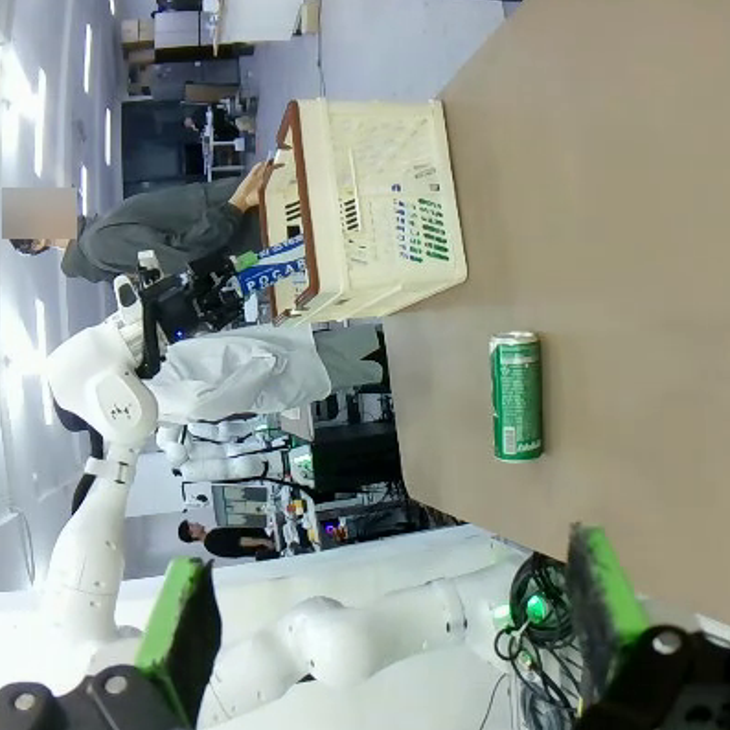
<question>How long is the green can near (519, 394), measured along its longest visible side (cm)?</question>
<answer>13.5</answer>
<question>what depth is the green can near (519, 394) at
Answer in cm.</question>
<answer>67.1</answer>
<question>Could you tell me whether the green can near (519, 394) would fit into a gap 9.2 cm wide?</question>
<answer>Yep.</answer>
